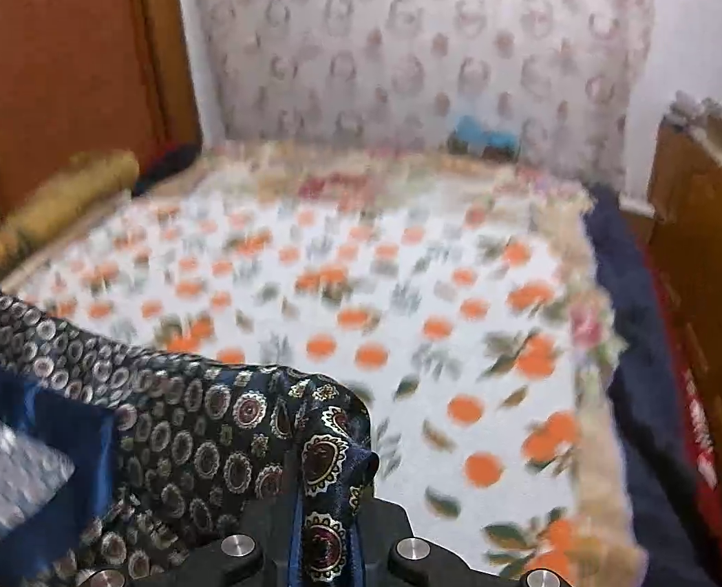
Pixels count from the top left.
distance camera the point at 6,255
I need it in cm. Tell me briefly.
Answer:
Roughly 36.1cm.
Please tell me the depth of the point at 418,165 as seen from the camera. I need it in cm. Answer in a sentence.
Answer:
The depth is 136.2cm.
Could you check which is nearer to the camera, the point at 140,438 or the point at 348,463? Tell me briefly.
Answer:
The point at 348,463, by the look of it.
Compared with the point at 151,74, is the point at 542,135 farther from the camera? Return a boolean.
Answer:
True
